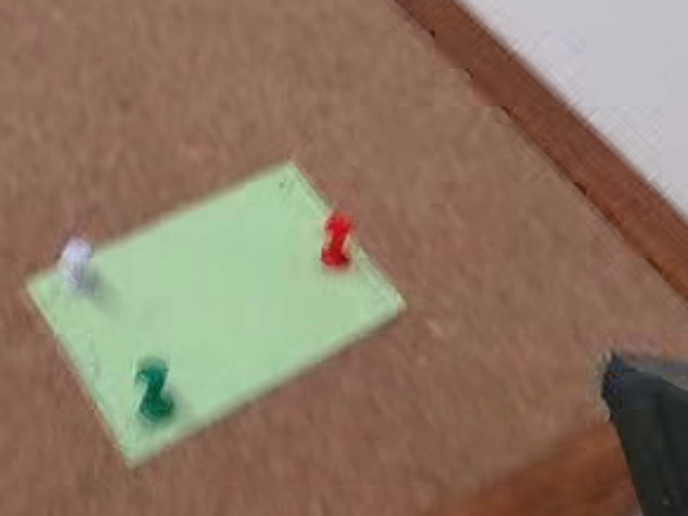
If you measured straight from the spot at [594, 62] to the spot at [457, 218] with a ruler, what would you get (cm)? 10
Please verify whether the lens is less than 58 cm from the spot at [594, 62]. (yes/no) yes
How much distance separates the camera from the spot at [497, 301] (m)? 0.23
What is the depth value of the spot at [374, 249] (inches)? 9
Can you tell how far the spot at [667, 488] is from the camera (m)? 0.09
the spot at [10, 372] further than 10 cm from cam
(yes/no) yes
